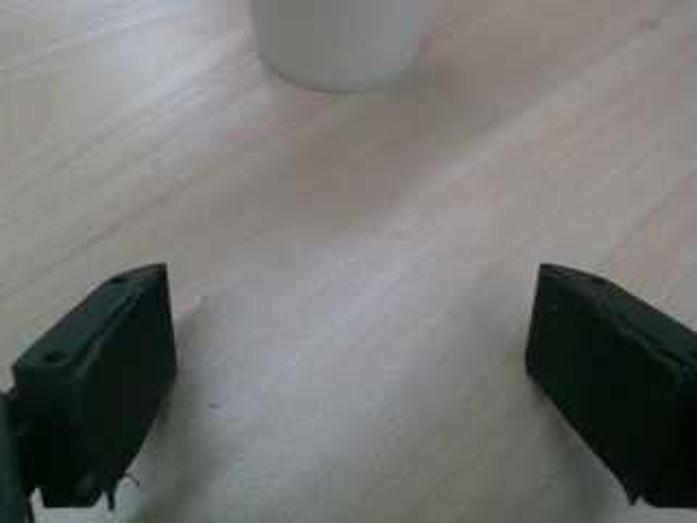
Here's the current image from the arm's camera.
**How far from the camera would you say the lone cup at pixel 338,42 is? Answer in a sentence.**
The distance between the lens and the lone cup at pixel 338,42 is 134mm.

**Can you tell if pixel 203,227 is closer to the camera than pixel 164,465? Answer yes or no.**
No.

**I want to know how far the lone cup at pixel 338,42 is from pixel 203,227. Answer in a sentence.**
The straight-line distance between the lone cup at pixel 338,42 and pixel 203,227 is 65mm.

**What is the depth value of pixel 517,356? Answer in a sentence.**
The depth of pixel 517,356 is 110mm.

